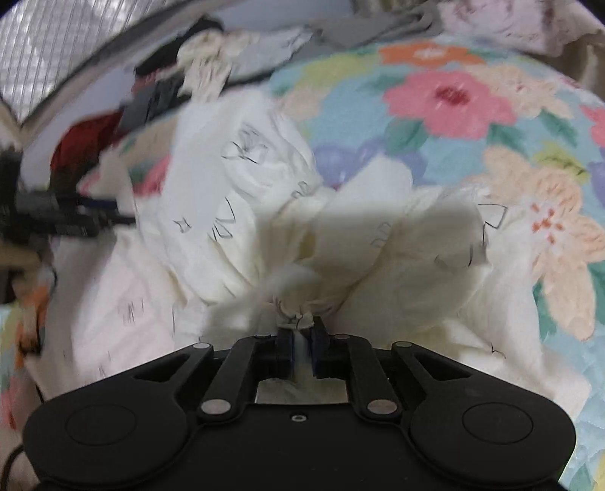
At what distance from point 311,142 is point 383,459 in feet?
0.913

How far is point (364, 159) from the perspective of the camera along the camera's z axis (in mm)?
235

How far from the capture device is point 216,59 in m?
0.474

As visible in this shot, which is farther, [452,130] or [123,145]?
[123,145]

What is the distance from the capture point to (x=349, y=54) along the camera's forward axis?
40.7cm

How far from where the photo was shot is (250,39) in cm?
50.9

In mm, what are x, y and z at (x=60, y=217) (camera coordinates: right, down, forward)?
(-230, -43, 198)

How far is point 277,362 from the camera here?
92 mm

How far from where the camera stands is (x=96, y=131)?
1.745 ft

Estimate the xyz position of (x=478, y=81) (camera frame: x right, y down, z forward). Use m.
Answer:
(0.241, -0.241, 0.258)

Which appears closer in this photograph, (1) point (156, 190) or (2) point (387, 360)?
(2) point (387, 360)

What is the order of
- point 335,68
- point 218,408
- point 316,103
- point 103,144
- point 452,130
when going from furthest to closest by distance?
point 103,144
point 335,68
point 316,103
point 452,130
point 218,408

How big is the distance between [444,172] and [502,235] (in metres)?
0.074

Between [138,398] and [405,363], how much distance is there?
0.073 metres

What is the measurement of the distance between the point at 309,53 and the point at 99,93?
985 millimetres

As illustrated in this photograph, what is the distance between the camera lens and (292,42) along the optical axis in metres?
0.436

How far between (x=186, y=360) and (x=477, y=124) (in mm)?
312

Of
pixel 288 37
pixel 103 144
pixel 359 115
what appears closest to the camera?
pixel 359 115

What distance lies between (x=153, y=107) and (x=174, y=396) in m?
0.640

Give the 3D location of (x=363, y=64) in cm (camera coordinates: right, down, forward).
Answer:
(10.5, -31.9, 36.3)

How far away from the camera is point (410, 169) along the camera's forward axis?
0.215 m

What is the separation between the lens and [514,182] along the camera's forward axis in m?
0.178

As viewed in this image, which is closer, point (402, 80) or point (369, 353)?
point (369, 353)
